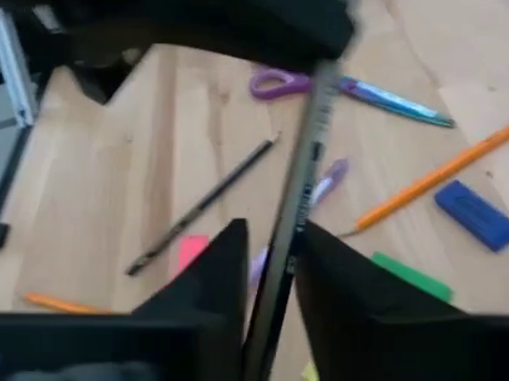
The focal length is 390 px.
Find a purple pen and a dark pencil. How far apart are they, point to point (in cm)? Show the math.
Purple pen: pixel (337, 171), depth ≈ 29.6 cm
Dark pencil: pixel (144, 261), depth ≈ 30.2 cm
Difference in the image plane ≈ 16.3 cm
Depth difference = 30.2 − 29.6 = 0.6 cm
Distance = √(difference in the image plane² + depth difference²) = √(16.3² + 0.6²) = 16.3 cm
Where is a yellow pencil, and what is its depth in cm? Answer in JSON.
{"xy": [409, 194], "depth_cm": 26.8}
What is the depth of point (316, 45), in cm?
10.1
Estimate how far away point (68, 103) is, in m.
0.468
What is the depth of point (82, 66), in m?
0.156
